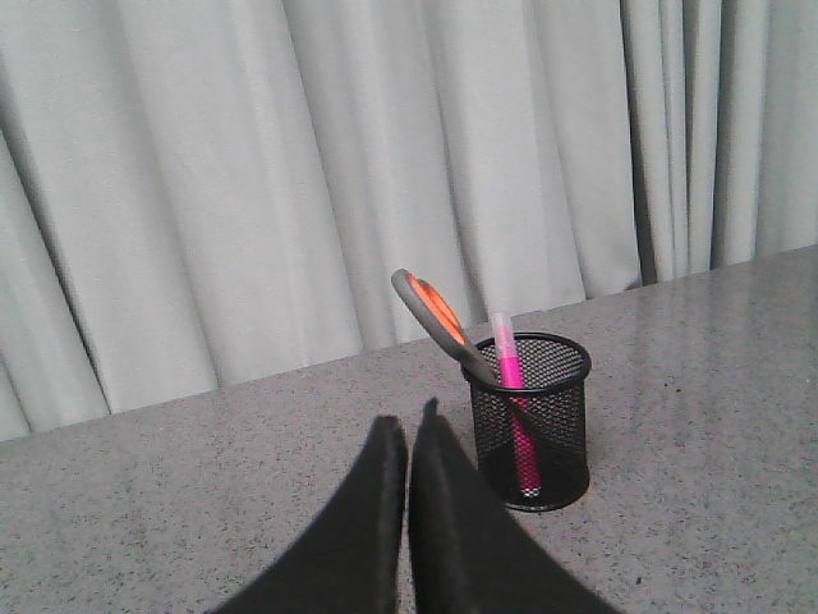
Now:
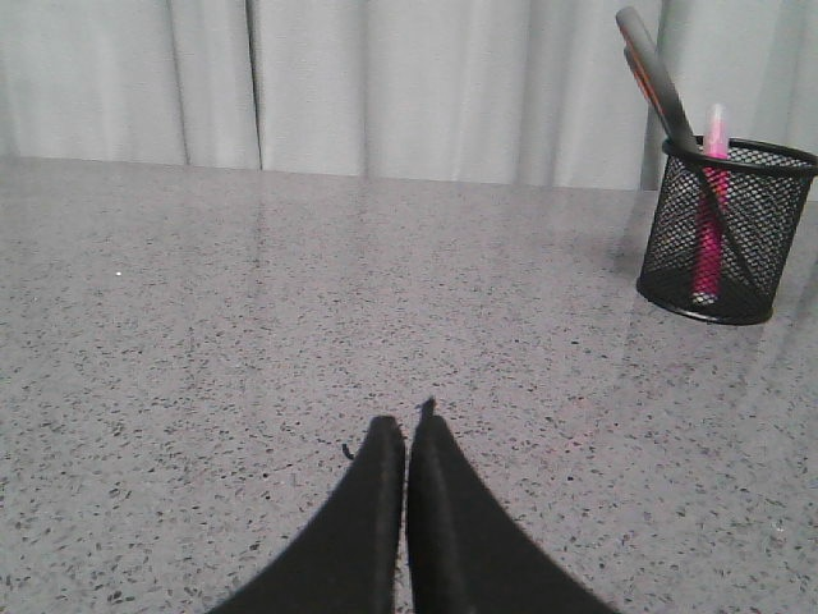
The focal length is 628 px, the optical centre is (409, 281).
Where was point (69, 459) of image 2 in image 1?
out of view
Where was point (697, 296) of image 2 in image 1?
[524, 492]
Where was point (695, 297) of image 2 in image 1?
[523, 493]
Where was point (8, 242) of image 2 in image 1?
out of view
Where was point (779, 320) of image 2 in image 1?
[595, 485]
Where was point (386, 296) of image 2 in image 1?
hidden
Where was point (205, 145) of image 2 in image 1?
[45, 407]
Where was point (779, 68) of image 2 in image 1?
[553, 201]
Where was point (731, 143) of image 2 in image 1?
[519, 338]
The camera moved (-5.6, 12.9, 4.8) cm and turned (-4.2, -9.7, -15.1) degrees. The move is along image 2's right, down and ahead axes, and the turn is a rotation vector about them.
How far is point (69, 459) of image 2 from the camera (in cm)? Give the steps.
Match in image 1: out of view, so can't triangulate
Depth by eye ≈ 23.5 cm
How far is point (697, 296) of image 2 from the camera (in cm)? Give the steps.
Match in image 1: (524, 492)
Lens distortion: small
Corrected for the turn = (524, 492) rotated by (4.2, 9.7, 15.1) degrees = (578, 486)
Parallax in y = 486 - 296 = 190 px
Pixels from centre = 486 - 281 = 205 px
Depth = (focal length * move down - pixels from centre * move ahead) / parallax = (628 * 12.9 - 205 * 4.8) / 190 = (8101.2 - 984) / 190 = 7117.2 / 190 = 37.5 cm
